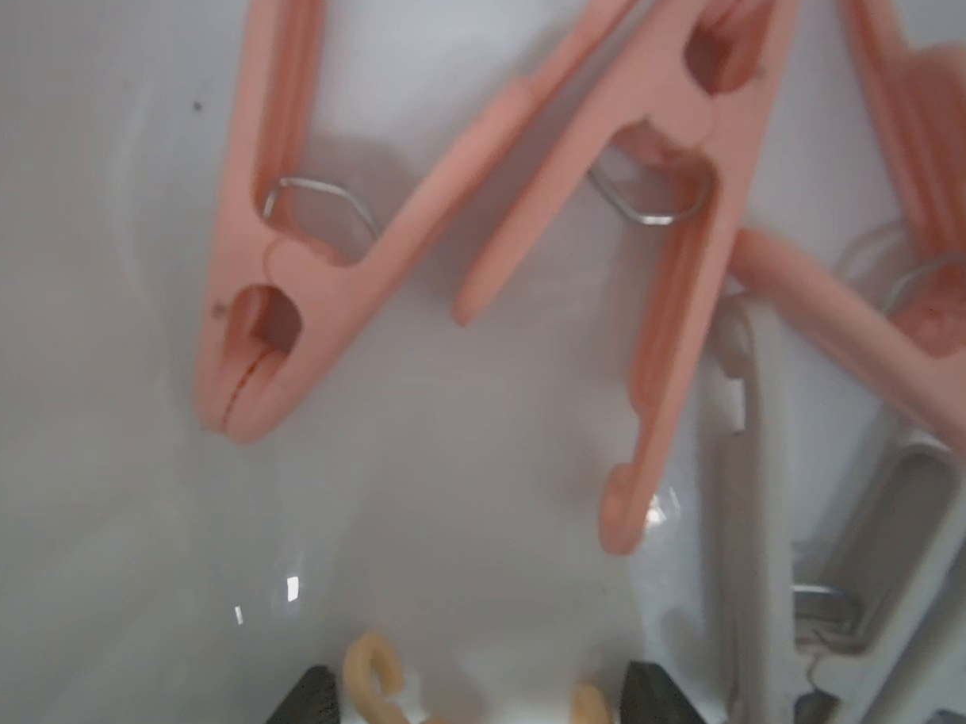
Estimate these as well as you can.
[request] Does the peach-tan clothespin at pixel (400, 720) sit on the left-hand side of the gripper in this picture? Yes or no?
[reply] yes
